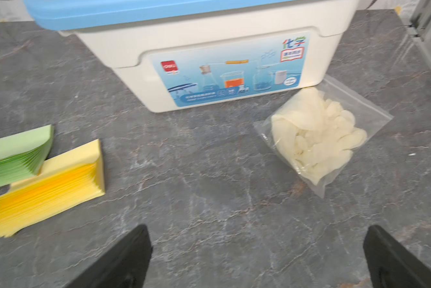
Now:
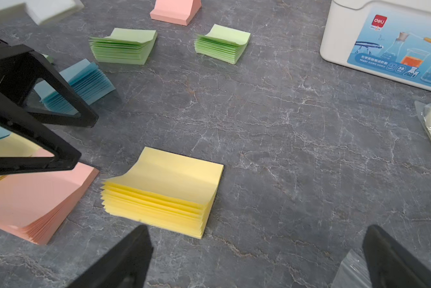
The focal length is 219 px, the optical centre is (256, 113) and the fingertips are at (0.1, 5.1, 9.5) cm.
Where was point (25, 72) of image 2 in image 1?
out of view
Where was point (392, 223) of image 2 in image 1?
out of view
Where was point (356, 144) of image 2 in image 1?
[210, 208]
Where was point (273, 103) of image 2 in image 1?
[100, 213]
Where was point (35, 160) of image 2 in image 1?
out of view
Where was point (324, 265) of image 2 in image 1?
out of view
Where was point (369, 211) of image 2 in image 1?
out of view
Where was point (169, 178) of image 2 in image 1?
out of view
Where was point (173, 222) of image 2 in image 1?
out of view
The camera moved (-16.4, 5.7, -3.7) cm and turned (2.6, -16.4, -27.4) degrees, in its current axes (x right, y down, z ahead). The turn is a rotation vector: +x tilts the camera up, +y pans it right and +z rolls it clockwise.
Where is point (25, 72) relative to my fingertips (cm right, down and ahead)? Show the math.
In image 1: out of view, so can't triangulate
Depth by eye ≈ 21.1 cm
Right of the camera ≈ -22.4 cm
Down from the camera ≈ -3.7 cm
Offset = (right, down, depth) − fingertips = (-22.4, -3.7, 21.1) − (0.1, 5.1, 9.5) = (-22.5, -8.8, 11.6) cm
Between the fingers? no
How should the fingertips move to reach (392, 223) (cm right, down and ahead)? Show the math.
In image 1: out of view, so can't triangulate
Depth by eye ≈ 24.5 cm
Right of the camera ≈ 15.2 cm
Down from the camera ≈ 11.5 cm
Offset = (right, down, depth) − fingertips = (15.2, 11.5, 24.5) − (0.1, 5.1, 9.5) = (15.1, 6.4, 15.0) cm
Between the fingers? no
